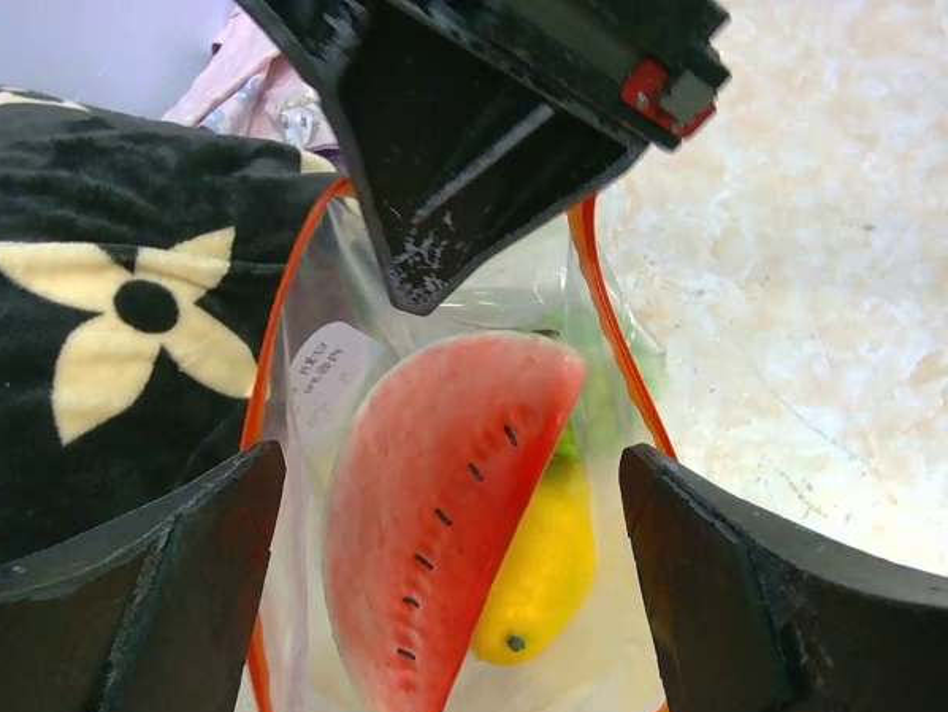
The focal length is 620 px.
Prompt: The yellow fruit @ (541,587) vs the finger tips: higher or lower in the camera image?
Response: Lower.

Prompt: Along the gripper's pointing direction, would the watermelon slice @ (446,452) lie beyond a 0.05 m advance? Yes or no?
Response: No.

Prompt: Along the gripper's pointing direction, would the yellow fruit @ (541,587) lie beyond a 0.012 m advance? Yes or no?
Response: Yes.

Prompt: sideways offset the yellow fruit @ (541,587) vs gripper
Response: 3.9 cm to the right.

